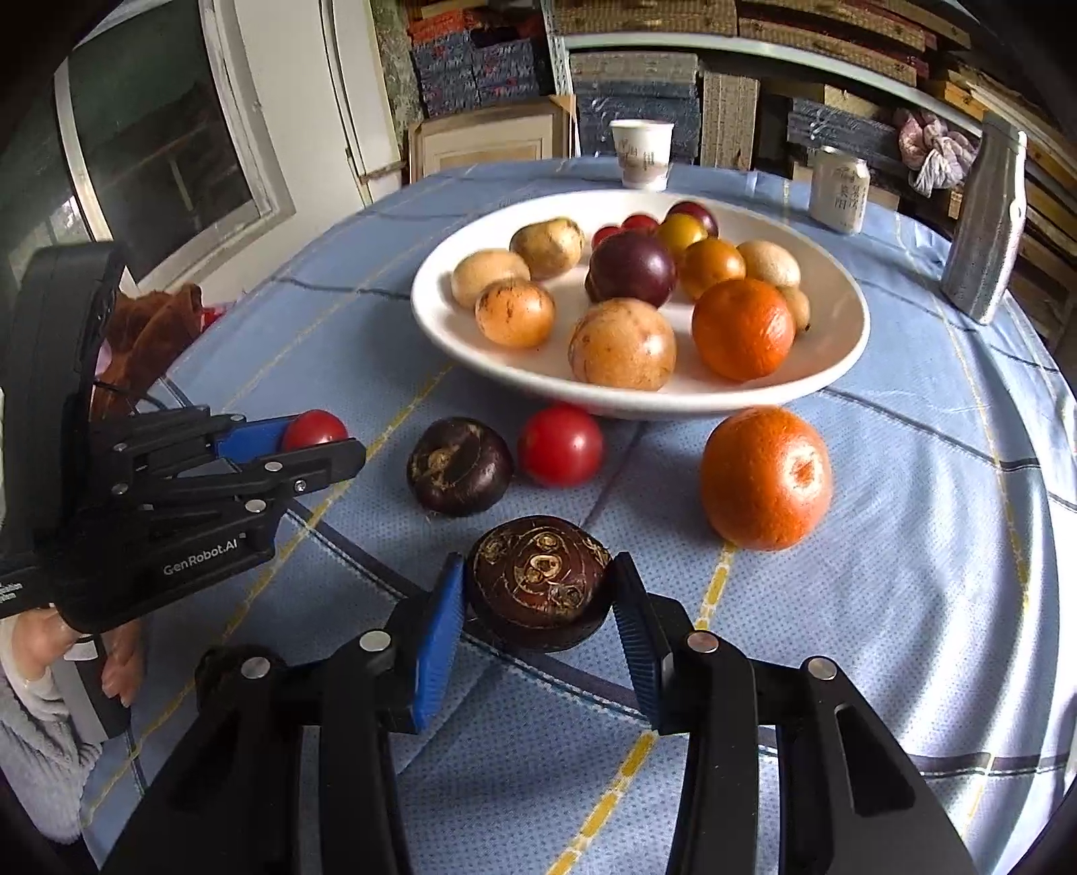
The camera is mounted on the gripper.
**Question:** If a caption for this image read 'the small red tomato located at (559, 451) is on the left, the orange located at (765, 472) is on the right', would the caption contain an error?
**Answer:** no

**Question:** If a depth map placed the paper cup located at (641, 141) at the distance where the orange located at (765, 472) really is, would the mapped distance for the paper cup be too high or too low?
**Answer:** too low

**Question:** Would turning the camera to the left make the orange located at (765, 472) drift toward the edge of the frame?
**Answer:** yes

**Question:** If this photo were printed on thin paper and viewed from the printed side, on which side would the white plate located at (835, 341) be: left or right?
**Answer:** right

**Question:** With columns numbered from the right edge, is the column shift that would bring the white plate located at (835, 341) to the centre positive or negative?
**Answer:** positive

